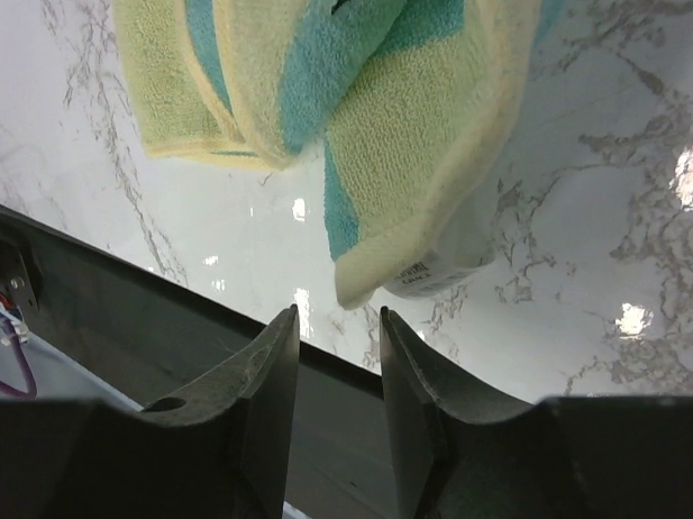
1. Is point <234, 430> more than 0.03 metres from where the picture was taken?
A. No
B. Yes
B
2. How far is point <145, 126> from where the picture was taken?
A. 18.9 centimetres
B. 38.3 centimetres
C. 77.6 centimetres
A
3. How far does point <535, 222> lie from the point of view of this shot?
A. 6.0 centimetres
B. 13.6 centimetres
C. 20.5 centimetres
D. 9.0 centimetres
B
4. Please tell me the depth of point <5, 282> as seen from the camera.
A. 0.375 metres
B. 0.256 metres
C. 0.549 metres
A
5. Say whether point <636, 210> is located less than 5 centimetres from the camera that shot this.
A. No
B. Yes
A
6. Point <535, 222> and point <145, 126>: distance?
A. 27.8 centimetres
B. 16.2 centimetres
B
